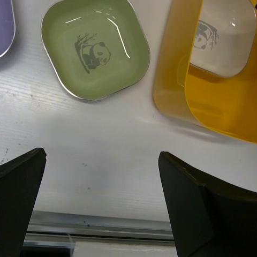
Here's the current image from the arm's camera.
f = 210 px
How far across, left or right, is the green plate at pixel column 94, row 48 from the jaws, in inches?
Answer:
Left: 0.8 in
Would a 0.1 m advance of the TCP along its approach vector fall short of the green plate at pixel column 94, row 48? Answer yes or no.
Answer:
Yes
